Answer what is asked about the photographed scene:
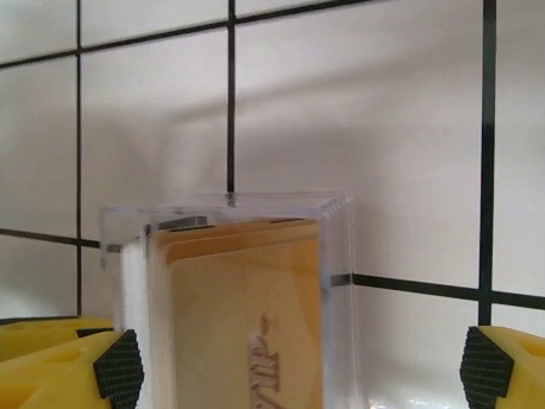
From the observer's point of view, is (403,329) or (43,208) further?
(43,208)

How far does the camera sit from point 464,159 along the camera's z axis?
147 millimetres

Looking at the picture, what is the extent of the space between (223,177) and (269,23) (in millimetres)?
66

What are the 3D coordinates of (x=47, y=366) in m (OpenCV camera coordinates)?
(-0.036, 0.026, 0.077)

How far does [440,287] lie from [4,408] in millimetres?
125

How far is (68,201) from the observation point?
0.838ft

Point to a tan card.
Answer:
(256, 367)

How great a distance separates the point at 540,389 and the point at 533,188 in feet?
0.288

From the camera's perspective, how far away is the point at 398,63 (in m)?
0.156

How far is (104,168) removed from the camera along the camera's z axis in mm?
239

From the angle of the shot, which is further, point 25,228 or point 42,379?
point 25,228

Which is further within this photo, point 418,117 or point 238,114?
point 238,114

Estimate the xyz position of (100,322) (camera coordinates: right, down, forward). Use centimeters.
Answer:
(-8.1, 5.5, 22.6)

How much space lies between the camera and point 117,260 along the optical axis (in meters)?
0.236

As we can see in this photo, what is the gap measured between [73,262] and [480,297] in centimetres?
20.4

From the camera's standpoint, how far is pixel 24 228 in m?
0.279

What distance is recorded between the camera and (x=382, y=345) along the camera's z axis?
0.166m

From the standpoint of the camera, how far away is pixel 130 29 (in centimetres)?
22.3
